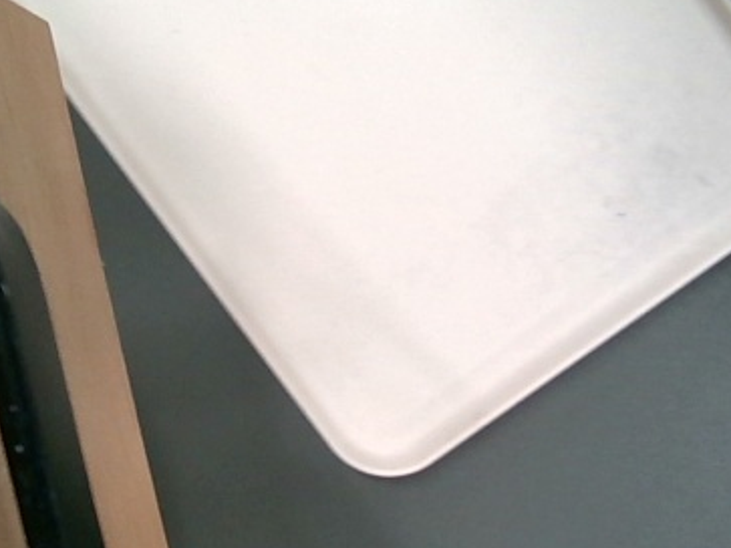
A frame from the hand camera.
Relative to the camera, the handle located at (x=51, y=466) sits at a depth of 0.12 m.
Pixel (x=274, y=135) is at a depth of 0.39 m.
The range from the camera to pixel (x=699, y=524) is 0.37 m.
